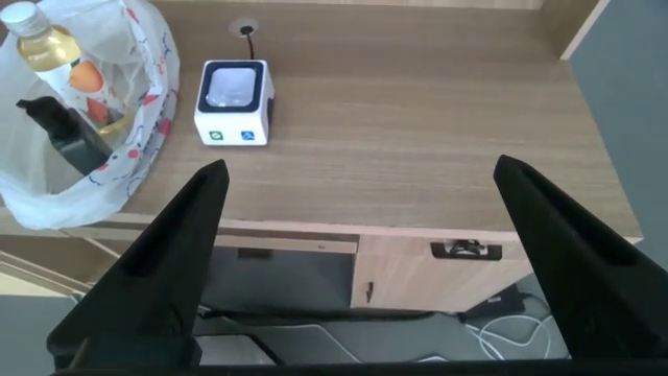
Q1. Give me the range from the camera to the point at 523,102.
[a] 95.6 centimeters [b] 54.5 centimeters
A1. [b]

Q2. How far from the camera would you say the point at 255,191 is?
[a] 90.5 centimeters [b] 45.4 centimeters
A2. [b]

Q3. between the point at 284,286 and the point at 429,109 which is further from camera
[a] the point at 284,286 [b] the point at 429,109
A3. [a]

